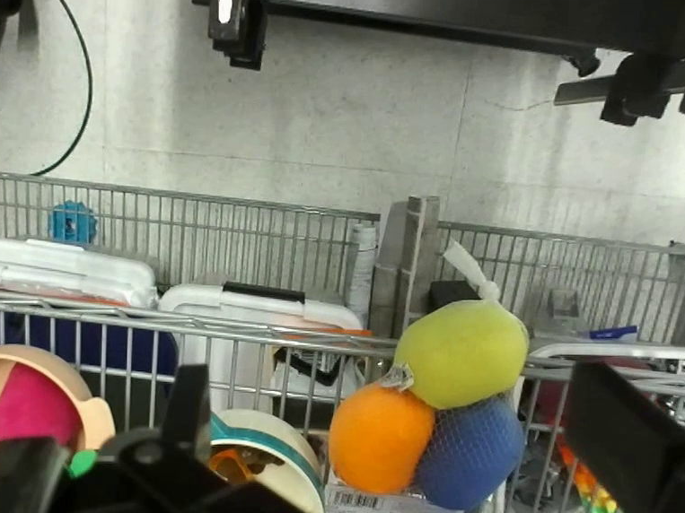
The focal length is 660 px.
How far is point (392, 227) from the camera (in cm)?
106.2
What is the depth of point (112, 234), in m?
1.20
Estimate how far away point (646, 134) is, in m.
1.10
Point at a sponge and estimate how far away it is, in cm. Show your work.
Position in the image: (384, 421)
Edge pixels: (355, 487), (397, 390)
Size in pixels = √((397 - 355)² + (487 - 390)²) = 106 px
Real size ≈ 7.3 cm
Depth = focal length × real size / size in pixels = 660 × 7.3 / 106 = 45.5 cm
